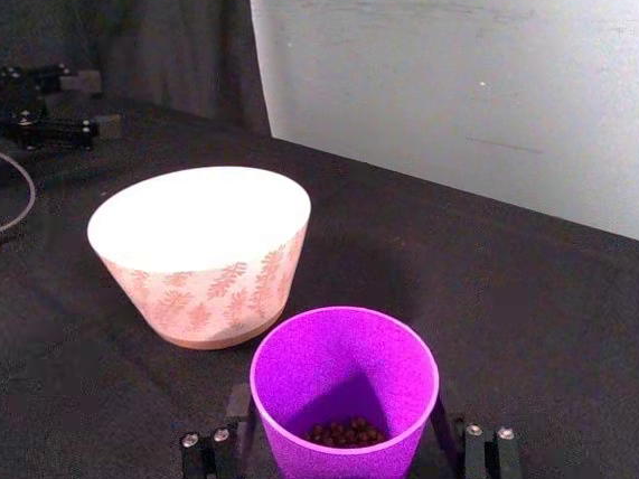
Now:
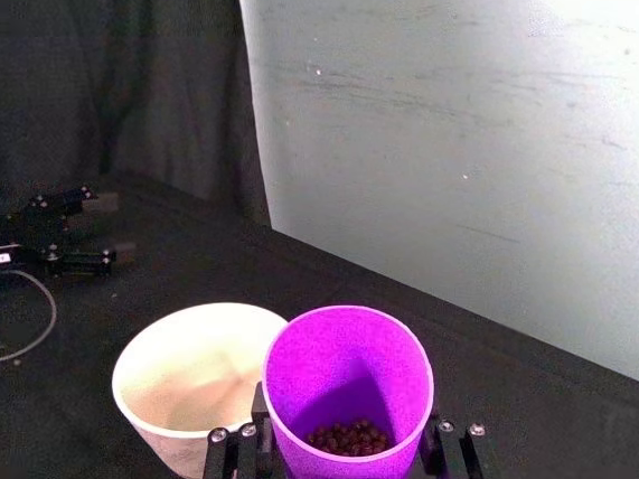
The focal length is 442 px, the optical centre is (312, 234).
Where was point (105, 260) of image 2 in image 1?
[85, 129]
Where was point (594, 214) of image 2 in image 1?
[627, 110]
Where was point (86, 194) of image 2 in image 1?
[64, 70]
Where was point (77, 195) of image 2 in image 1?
[54, 71]
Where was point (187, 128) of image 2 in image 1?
[183, 52]
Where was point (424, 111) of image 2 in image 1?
[437, 11]
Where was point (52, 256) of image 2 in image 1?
[23, 121]
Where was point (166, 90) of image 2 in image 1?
[159, 8]
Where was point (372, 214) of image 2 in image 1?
[381, 136]
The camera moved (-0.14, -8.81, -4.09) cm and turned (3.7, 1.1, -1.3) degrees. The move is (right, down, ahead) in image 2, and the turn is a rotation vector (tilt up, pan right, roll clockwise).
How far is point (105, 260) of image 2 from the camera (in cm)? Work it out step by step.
Match in image 1: (85, 129)
Lens distortion: small
With the camera's turn undone = (85, 129) rotated by (-3.7, -1.1, 1.3) degrees = (79, 153)
Parallax in y = 153 − 260 = -107 px
Pixels from centre = 153 − 234 = -81 px
Depth = (focal length × move down − pixels from centre × move ahead) / parallax = (442 × (-8.81) − (-81) × (-4.09)) / (-107) = (-3894.02 − 331.29) / (-107) = -4225.31 / (-107) = 39.5 cm
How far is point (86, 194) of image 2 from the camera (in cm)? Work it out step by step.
Match in image 1: (64, 70)
Lens distortion: small
With the camera's turn undone = (64, 70) rotated by (-3.7, -1.1, 1.3) degrees = (62, 95)
Parallax in y = 95 − 194 = -99 px
Pixels from centre = 95 − 234 = -139 px
Depth = (focal length × move down − pixels from centre × move ahead) / parallax = (442 × (-8.81) − (-139) × (-4.09)) / (-99) = (-3894.02 − 568.51) / (-99) = -4462.53 / (-99) = 45.1 cm
